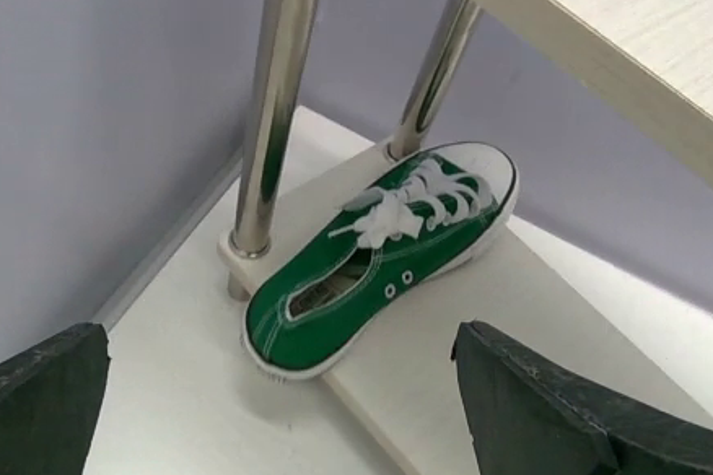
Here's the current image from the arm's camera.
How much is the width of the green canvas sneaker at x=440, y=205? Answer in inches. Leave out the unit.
2.7
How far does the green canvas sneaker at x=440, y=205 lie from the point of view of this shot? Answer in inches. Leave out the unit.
15.9
